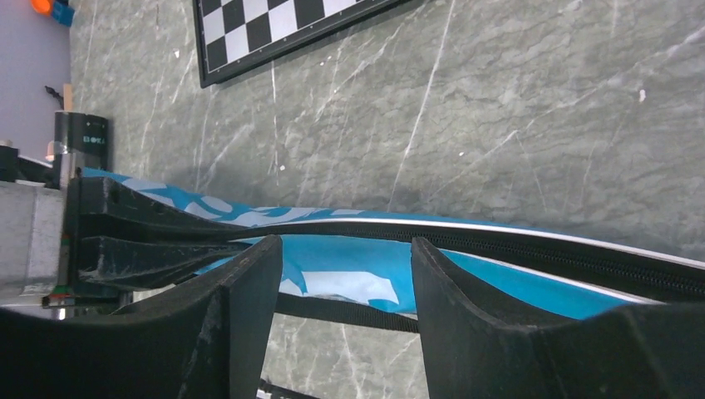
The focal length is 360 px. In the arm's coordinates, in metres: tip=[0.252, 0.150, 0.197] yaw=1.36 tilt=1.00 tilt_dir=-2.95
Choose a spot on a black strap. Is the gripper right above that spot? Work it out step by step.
Black strap: pixel (380, 322)
Spot straight below the gripper: (467, 221)
Gap right in the picture ~ -0.076 m
Gap up in the picture ~ -0.094 m
Picture right, in the arm's axes = (cos(yaw), sin(yaw)) = (cos(1.36), sin(1.36)) = (0.209, 0.978)
Picture up, in the arm's axes = (-sin(yaw), cos(yaw)) = (-0.978, 0.209)
Move = gap right * picture right + gap up * picture up = -0.076 * (0.209, 0.978) + (-0.094) * (-0.978, 0.209) = (0.076, -0.094) m
Target = tip + move = (0.252, 0.150) + (0.076, -0.094) = (0.328, 0.056) m
Length of the move = sqrt(0.076**2 + (-0.094)**2) = 0.121 m
Lined up (within 0.02 m)? 0.121 >= 0.02, so no
